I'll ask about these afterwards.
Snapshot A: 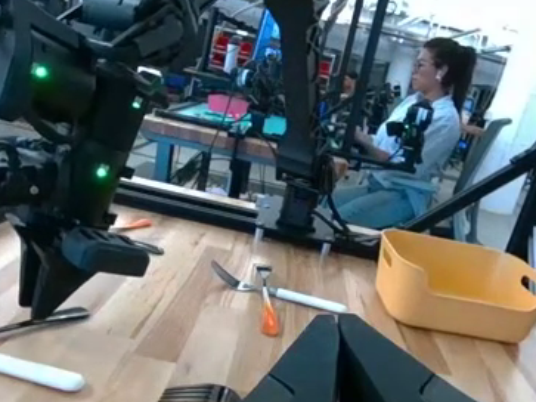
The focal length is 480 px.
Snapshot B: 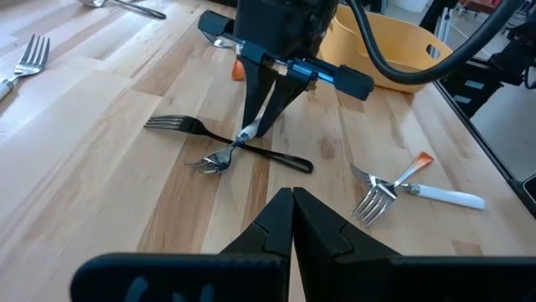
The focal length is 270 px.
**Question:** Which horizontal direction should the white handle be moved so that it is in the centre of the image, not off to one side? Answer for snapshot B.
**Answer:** left

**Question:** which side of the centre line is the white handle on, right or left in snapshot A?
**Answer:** left

